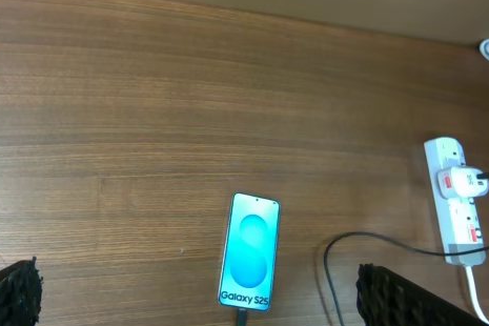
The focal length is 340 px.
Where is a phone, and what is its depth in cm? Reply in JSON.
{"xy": [248, 266], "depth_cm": 44.5}
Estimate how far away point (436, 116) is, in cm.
61.4
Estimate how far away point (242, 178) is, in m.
0.48
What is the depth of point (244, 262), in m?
0.44
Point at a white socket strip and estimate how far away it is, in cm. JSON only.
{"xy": [455, 208], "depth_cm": 53.6}
